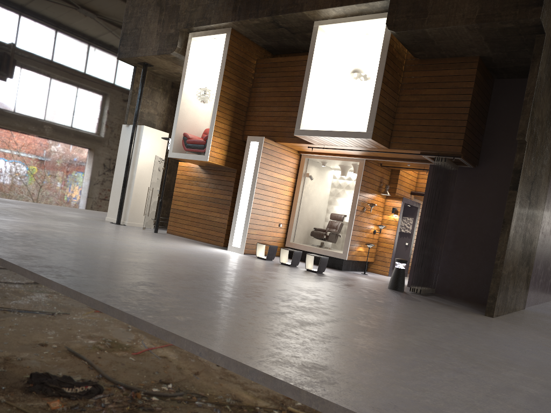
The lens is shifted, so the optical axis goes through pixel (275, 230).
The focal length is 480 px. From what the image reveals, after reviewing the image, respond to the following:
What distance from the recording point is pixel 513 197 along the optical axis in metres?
8.58

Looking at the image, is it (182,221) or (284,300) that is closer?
(284,300)

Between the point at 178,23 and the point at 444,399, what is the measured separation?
41.5 feet

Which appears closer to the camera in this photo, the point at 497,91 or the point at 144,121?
the point at 497,91

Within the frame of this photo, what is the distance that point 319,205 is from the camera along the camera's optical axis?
1456 cm

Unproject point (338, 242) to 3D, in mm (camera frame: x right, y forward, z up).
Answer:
(1924, 14627, -367)

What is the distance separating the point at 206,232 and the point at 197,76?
14.7 ft

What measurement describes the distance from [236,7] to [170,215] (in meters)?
6.33

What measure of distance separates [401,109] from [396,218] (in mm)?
3871

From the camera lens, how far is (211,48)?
13.8 metres

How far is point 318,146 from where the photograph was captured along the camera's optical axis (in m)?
12.1

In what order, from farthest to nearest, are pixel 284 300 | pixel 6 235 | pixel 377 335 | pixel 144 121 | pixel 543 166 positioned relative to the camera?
pixel 144 121 > pixel 543 166 > pixel 6 235 > pixel 284 300 > pixel 377 335

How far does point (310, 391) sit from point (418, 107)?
28.6 feet

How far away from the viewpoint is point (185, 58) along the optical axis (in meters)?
13.3

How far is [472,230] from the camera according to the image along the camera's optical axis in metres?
10.9

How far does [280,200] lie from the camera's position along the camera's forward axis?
13246mm

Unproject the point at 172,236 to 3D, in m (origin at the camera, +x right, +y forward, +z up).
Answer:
(-3.01, 13.92, -0.19)

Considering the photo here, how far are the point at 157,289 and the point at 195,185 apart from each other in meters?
9.01

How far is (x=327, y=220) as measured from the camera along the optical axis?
14908mm

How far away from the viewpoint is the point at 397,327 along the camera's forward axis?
19.7 feet

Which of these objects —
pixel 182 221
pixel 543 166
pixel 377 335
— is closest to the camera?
pixel 377 335

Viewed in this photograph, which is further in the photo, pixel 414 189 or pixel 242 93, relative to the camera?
pixel 414 189

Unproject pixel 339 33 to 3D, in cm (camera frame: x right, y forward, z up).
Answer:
(152, 1126, 465)
